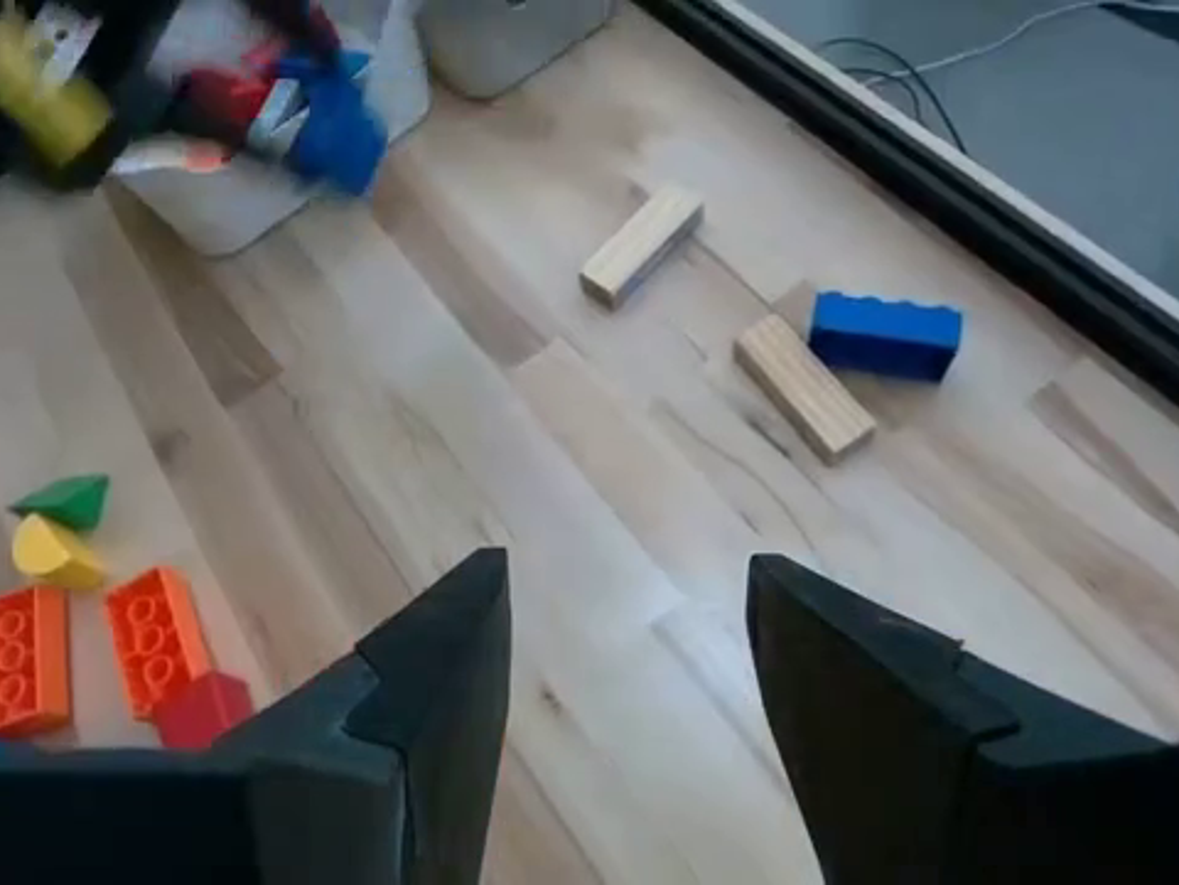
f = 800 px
Question: Measured horizontally, which is nearer the right border of the photo: the blue brick near [875, 335] or the yellow block near [50, 554]?
[1] the blue brick
[2] the yellow block
Answer: 1

Question: Was the camera aimed too far right to have the blue brick near [875, 335] centred?
[1] no
[2] yes
Answer: 1

Question: Want the yellow block near [50, 554] farther from the image centre? Push it from which side, right or left?
[1] right
[2] left
Answer: 1

Question: Which vertical edge of the picture, right or left, is furthest from the red block near [205, 709]?
[1] right
[2] left
Answer: 1

